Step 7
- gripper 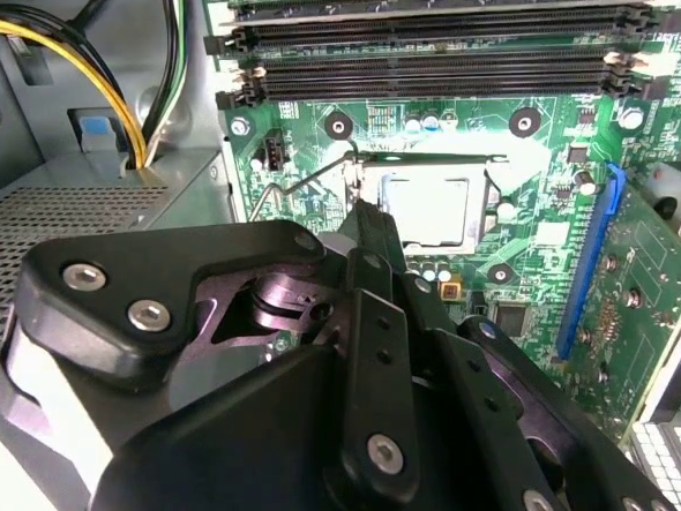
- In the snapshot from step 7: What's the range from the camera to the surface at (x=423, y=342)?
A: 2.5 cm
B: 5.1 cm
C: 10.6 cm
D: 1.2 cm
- C
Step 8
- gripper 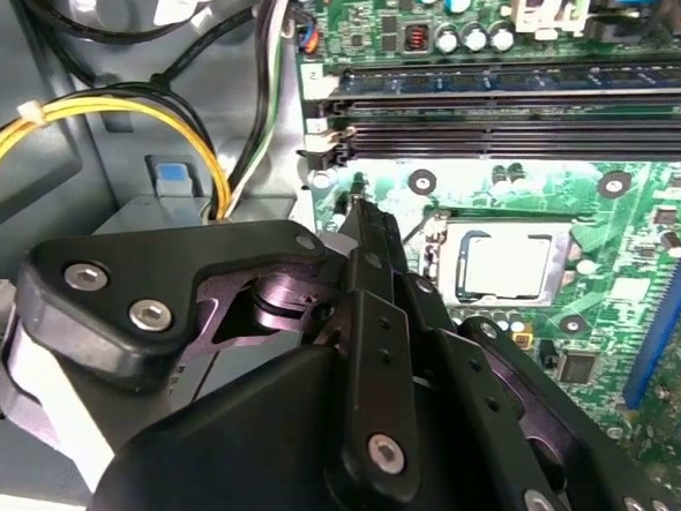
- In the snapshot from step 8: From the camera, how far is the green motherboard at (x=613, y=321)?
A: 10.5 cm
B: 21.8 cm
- B
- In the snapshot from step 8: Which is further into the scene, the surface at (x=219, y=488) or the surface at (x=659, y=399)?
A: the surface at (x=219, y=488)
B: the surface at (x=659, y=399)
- B
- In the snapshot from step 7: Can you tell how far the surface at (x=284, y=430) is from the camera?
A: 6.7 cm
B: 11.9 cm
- A
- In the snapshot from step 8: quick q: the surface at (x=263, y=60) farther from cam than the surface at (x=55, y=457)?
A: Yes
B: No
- A
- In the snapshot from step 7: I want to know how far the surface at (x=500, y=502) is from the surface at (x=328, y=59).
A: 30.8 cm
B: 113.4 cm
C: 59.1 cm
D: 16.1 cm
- D
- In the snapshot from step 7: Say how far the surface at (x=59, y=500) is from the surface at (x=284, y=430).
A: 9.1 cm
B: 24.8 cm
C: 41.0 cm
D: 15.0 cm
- A
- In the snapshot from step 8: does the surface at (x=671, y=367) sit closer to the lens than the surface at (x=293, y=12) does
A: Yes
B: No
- B
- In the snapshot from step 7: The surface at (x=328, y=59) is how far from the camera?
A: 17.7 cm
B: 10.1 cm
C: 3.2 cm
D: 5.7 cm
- A
